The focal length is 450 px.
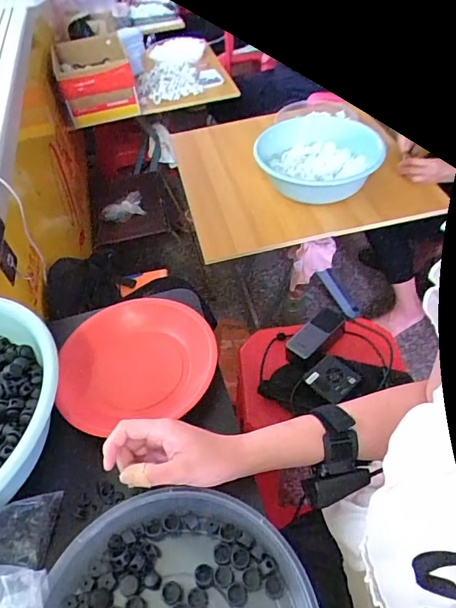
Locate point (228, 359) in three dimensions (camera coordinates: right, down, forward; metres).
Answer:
(0.001, 0.171, 1.389)

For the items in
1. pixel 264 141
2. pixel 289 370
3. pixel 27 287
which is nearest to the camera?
pixel 27 287

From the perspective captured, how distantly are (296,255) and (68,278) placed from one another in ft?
2.124

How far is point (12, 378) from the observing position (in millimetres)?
487

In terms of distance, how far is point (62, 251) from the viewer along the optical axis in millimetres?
1504

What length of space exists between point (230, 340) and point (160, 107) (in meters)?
0.994

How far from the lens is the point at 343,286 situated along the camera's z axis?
5.718 ft

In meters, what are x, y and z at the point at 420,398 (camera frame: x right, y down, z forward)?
(0.208, 0.102, 0.484)

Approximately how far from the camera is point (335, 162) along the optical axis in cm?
122.9

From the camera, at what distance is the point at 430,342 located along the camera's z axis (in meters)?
1.554

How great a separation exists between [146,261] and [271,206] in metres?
0.735

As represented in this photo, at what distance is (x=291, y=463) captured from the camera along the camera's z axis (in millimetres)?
455

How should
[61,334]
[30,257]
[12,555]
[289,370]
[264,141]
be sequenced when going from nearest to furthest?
[12,555] → [61,334] → [30,257] → [289,370] → [264,141]

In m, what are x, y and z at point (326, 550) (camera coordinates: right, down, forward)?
(0.122, 0.304, 0.555)

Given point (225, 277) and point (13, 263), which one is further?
point (225, 277)

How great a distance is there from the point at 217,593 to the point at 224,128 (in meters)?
1.418

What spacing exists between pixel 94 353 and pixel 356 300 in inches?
50.81

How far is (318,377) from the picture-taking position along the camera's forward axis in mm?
810

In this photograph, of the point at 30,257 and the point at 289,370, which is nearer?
the point at 30,257

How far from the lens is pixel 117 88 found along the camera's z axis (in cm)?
166.1

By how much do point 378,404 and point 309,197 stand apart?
769 mm

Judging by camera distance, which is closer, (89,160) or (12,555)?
(12,555)

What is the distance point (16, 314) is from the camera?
52.8 centimetres
